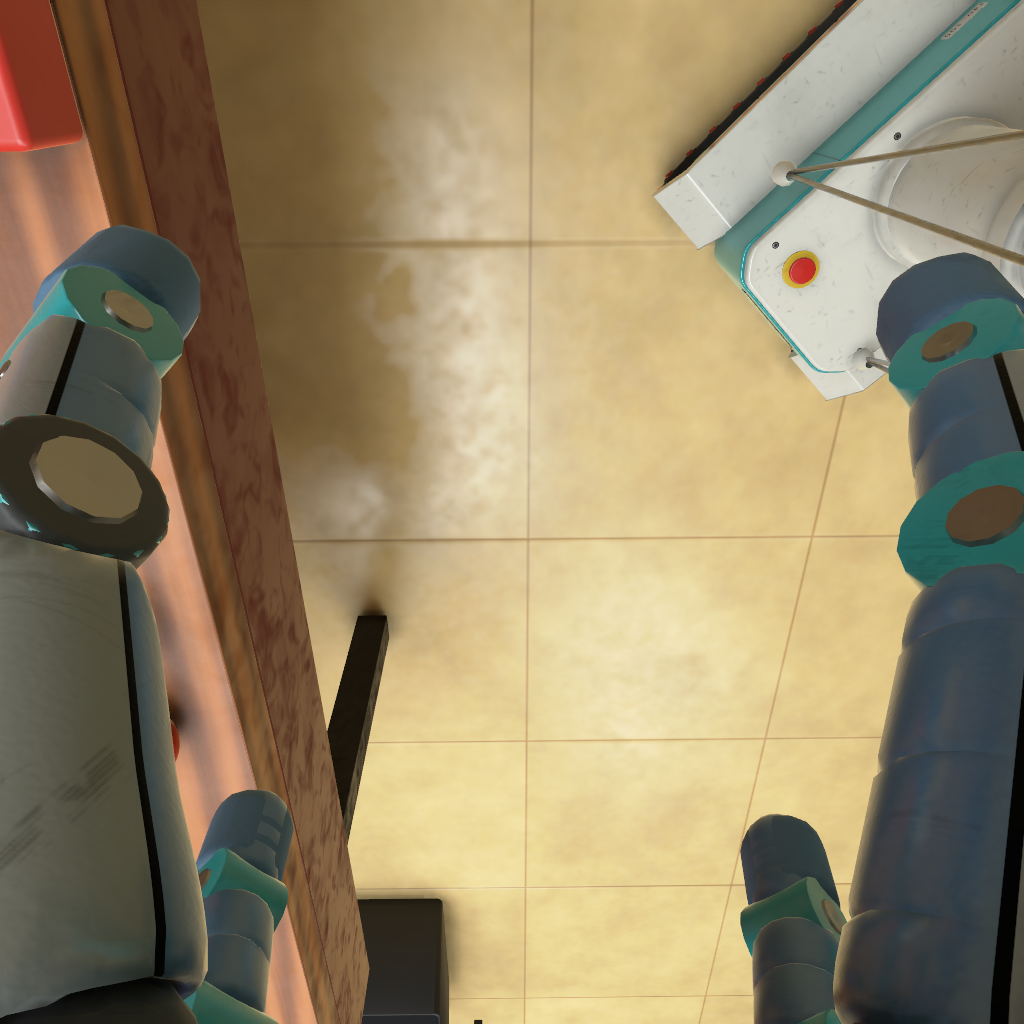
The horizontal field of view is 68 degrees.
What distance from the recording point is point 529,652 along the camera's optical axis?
5.281 feet

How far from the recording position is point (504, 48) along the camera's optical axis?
105.5cm

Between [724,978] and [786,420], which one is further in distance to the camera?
[724,978]

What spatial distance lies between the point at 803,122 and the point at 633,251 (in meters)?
0.296

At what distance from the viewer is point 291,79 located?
1072mm

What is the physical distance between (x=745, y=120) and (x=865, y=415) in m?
0.586

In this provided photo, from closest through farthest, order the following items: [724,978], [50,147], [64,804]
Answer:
1. [64,804]
2. [50,147]
3. [724,978]

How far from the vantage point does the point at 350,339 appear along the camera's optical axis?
1.262 m

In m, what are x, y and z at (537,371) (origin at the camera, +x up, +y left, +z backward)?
(0.240, -0.044, -1.294)

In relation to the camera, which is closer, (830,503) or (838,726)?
(830,503)

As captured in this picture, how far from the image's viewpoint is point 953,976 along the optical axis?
0.041 metres

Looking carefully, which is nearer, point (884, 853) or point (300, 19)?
point (884, 853)

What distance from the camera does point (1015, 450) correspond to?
6.4 centimetres

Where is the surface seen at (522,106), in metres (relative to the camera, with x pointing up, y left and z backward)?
(0.584, -0.015, -1.091)

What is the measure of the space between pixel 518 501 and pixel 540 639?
33.7 cm

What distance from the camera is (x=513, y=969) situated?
7.290ft

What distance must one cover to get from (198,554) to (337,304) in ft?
2.807

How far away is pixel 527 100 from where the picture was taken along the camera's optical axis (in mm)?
1087

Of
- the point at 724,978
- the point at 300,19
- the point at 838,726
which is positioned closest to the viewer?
the point at 300,19

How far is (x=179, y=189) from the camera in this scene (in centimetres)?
44.1

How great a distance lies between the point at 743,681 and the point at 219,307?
1.443 m

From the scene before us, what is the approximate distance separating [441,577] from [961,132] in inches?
42.41

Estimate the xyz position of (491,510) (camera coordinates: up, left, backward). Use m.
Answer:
(0.003, 0.039, -1.432)
